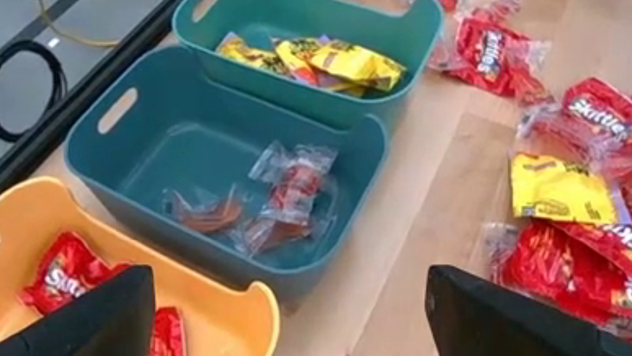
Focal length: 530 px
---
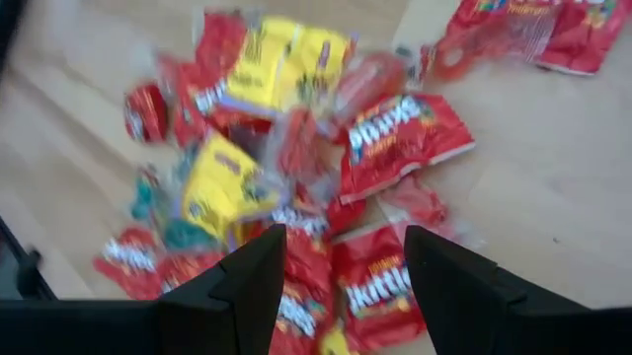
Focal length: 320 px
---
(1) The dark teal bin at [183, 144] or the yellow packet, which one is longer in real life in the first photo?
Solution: The dark teal bin
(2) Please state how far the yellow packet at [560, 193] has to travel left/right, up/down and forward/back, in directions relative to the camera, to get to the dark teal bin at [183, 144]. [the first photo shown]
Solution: Left 29.4 centimeters / up 4.3 centimeters / forward 6.0 centimeters
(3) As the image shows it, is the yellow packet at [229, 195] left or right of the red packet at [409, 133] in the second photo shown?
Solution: Left
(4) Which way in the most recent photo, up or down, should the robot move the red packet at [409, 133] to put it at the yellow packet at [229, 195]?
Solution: Down
